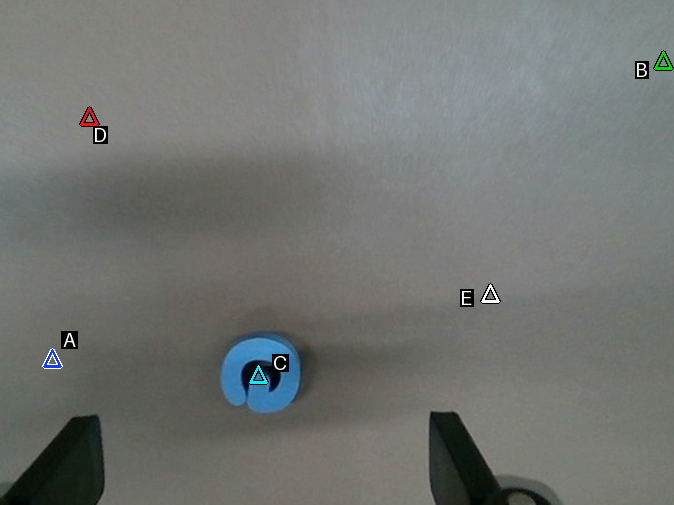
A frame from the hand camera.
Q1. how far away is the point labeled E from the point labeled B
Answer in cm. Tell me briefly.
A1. Roughly 10.7 cm in a straight line.

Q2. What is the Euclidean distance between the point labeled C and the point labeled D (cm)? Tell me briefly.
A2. Close to 11.9 cm.

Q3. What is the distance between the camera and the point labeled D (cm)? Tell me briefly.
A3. 20.5 cm or so.

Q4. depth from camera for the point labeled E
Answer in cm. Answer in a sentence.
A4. It's about 22.3 cm away.

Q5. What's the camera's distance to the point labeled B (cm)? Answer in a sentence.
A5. The depth is 20.7 cm.

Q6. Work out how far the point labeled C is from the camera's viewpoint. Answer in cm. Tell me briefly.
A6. 21.7 cm.

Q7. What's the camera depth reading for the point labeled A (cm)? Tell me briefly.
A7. Close to 22.4 cm.

